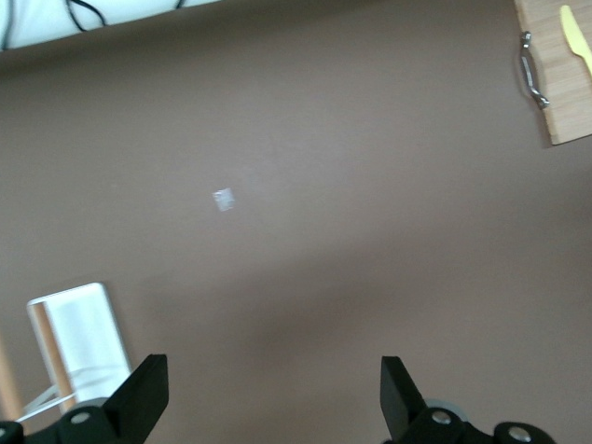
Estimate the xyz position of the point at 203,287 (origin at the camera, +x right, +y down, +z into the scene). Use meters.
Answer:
(-0.138, 0.099, 0.542)

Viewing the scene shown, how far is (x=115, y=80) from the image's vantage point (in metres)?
0.524

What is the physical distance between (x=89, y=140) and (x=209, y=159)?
0.575ft

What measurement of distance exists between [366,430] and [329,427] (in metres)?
0.060

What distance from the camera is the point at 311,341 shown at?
55.4 centimetres

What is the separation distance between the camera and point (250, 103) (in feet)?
1.757

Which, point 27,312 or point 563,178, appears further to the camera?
point 563,178

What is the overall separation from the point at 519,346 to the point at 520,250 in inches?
6.13

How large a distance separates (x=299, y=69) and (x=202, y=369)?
0.475m

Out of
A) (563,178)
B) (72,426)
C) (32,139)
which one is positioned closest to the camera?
(72,426)

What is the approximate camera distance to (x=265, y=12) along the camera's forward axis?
532mm

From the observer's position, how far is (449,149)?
0.555 m

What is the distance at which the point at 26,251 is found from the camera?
52.5 cm

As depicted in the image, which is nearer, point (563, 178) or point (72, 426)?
point (72, 426)

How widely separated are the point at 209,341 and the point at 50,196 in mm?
315

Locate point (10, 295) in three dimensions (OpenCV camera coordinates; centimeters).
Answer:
(-41.7, 10.7, 52.6)

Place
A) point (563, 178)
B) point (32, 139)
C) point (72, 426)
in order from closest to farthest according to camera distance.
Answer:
point (72, 426)
point (32, 139)
point (563, 178)

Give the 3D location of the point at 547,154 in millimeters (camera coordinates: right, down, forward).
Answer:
(397, -107, 564)

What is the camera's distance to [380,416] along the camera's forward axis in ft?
1.851

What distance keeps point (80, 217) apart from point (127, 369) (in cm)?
23.6

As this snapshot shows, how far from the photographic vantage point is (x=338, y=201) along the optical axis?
21.59 inches

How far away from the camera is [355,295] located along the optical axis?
0.555m

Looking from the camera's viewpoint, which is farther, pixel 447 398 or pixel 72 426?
pixel 447 398
